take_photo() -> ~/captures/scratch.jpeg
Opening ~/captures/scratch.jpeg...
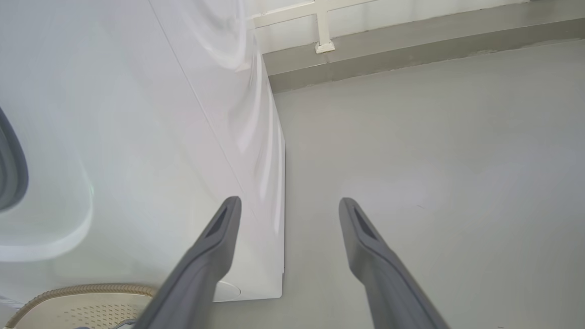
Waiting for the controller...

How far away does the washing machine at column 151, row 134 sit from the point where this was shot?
17 cm

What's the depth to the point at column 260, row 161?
41 cm

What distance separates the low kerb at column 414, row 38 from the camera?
94 cm

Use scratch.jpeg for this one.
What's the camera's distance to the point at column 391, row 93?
83 cm

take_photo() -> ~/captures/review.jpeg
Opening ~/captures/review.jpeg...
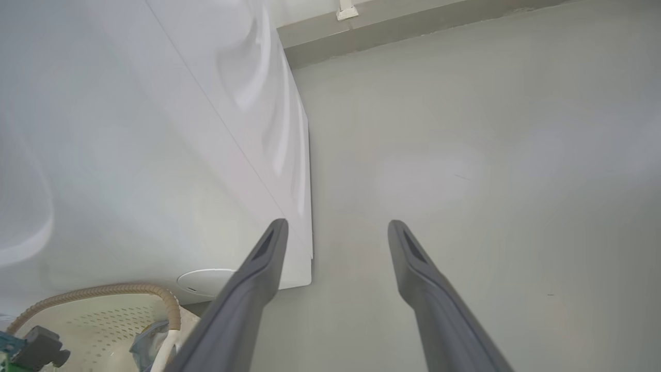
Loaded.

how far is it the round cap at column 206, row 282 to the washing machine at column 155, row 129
25 cm

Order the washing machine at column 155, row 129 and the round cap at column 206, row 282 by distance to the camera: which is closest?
The washing machine

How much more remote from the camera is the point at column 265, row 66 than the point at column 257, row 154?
9 cm

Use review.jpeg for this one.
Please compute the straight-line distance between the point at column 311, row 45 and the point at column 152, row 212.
84 cm

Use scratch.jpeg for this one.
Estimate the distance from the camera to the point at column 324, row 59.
98 cm

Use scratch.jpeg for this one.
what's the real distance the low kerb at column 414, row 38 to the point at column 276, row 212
86 cm

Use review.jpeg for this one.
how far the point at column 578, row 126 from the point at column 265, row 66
59 cm

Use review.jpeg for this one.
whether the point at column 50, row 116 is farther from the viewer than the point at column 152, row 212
Nope

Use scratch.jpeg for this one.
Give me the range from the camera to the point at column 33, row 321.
34 cm

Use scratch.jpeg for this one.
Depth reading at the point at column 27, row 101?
17 cm

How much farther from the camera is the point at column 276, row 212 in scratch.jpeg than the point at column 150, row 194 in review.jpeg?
26 cm

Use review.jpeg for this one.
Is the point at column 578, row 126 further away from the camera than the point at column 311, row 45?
Nope

